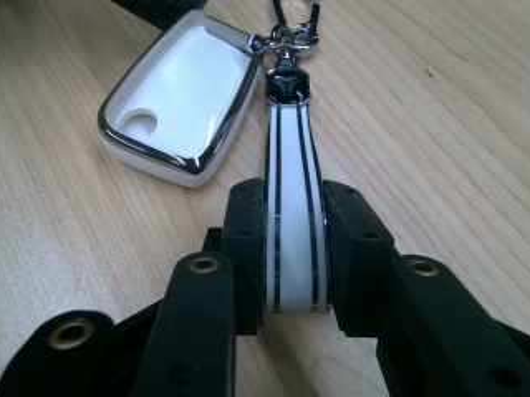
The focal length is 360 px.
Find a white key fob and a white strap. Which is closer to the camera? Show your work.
White key fob: at (183, 100), depth: about 11.9 cm
White strap: at (293, 166), depth: about 9.5 cm
Depths: 9.5 < 11.9
Closer to the camera: white strap
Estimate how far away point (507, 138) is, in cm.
13.7
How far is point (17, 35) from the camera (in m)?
0.14
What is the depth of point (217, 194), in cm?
11.8
